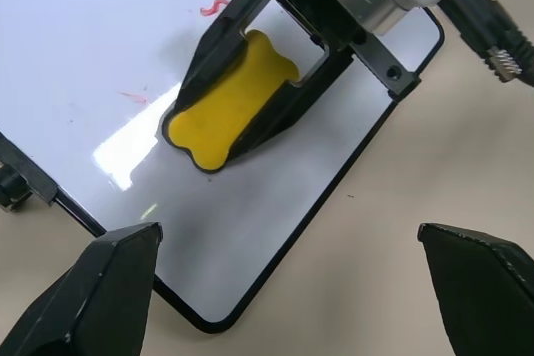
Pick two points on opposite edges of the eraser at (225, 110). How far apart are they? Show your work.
Real size ≈ 5.9 cm
Endpoints: (189, 150), (277, 53)
Size in the image = √((277 − 189)² + (150 − 53)²) = 131 px
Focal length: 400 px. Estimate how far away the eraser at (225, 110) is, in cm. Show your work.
Depth = focal length × real size ÷ size in the image = 400 × 5.9 ÷ 131 = 18.0 cm
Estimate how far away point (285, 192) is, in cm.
19.7
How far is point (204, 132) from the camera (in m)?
0.18
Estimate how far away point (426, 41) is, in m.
0.26
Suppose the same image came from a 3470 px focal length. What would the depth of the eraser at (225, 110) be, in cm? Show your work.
Depth = focal length × real size ÷ size in the image = 3470 × 5.9 ÷ 131 = 156.3 cm
